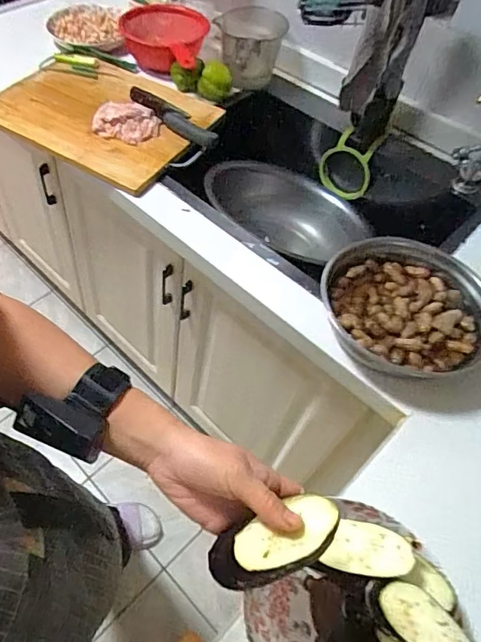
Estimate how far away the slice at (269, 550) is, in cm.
35.1
